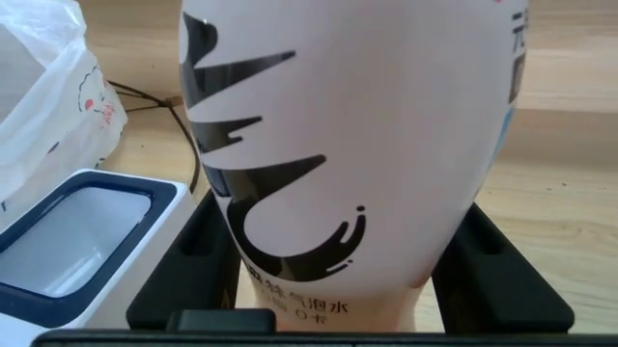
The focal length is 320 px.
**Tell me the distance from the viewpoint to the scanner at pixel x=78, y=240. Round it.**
17 centimeters

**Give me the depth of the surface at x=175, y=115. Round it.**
47 centimeters

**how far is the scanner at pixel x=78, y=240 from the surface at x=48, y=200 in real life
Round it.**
5 centimeters

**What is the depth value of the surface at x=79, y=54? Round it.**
28 centimeters

